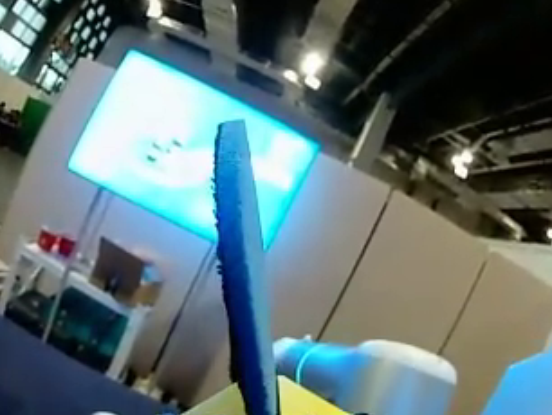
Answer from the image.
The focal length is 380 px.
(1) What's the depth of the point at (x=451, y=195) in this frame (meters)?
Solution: about 7.526 meters
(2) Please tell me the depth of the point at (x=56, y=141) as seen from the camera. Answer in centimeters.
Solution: about 220.1 centimeters
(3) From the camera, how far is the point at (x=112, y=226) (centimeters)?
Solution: about 212.4 centimeters
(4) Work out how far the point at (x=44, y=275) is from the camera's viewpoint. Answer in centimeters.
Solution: about 203.0 centimeters
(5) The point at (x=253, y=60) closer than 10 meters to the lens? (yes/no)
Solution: yes
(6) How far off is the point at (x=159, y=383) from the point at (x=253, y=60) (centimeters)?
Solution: about 693.2 centimeters
